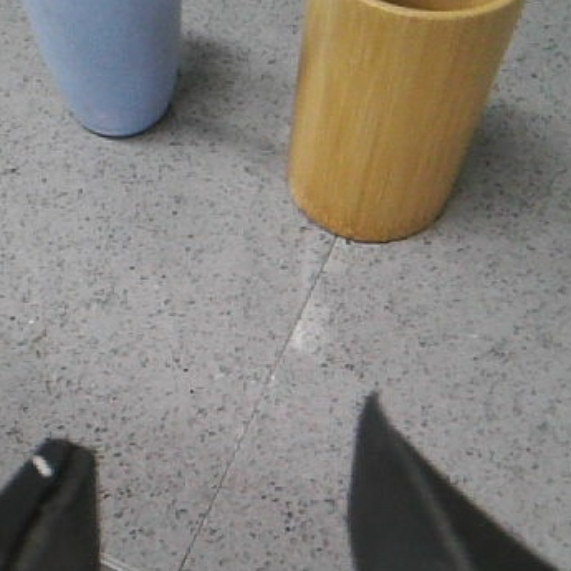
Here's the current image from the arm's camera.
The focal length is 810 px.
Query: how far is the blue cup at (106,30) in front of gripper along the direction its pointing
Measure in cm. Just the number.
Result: 27.1
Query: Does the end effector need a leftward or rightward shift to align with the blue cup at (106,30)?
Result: left
